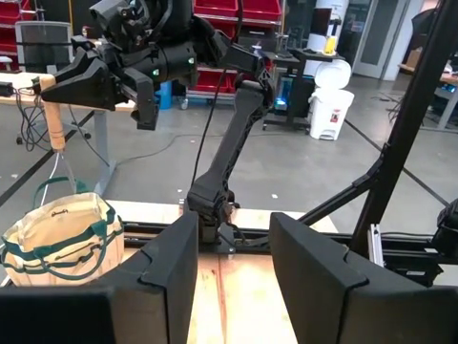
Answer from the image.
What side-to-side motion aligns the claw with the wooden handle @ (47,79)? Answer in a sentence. Seen from the wrist camera, the wooden handle @ (47,79) is offset from the fingertips by 19.2 cm left.
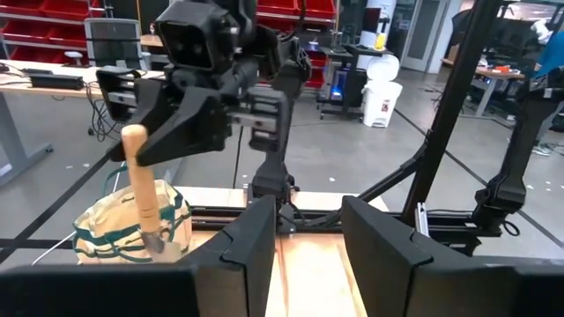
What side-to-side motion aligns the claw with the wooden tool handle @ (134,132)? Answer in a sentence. Seen from the wrist camera, the wooden tool handle @ (134,132) is offset from the fingertips by 11.5 cm left.
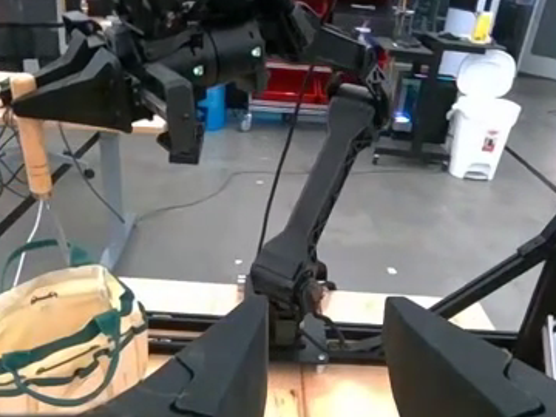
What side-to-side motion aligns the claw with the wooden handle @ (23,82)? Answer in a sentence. Seen from the wrist camera, the wooden handle @ (23,82) is offset from the fingertips by 19.3 cm left.
